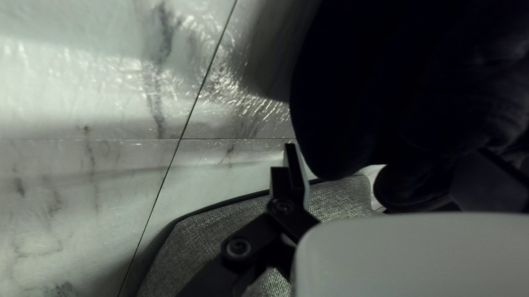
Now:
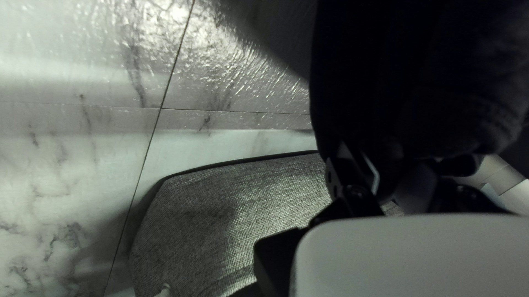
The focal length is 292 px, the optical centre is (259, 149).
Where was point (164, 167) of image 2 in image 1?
[177, 208]
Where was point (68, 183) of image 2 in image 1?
[60, 237]
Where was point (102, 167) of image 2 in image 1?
[105, 214]
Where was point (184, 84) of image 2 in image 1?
[210, 109]
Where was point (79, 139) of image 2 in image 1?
[79, 182]
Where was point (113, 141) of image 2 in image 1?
[121, 182]
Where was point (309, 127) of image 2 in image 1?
hidden
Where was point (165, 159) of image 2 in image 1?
[179, 198]
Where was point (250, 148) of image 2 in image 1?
hidden
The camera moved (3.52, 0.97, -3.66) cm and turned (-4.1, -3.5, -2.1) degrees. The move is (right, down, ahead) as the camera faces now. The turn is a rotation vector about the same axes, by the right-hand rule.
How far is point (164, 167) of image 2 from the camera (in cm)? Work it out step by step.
Same point in image 1: (177, 208)
Lens distortion: small
Corrected for the turn = (177, 208) rotated by (4.1, 3.5, 2.1) degrees = (195, 183)
Disparity in x = 195 − 164 = 31 px
Pixels from centre = 195 − 259 = -64 px
Depth = (focal length × move right − pixels from centre × move ahead) ÷ disparity = (292 × 3.52 − (-64) × (-3.66)) ÷ 31 = (1027.84 − 234.24) ÷ 31 = 793.6 ÷ 31 = 25.6 cm
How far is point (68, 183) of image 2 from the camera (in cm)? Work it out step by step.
Same point in image 1: (60, 237)
Lens distortion: small
Corrected for the turn = (60, 237) rotated by (4.1, 3.5, 2.1) degrees = (86, 205)
Disparity in y = 205 − 183 = 22 px
Pixels from centre = 205 − 149 = 56 px
Depth = (focal length × move down − pixels from centre × move ahead) ÷ disparity = (292 × 0.97 − 56 × (-3.66)) ÷ 22 = (283.24 − (-204.96)) ÷ 22 = 488.2 ÷ 22 = 22.2 cm
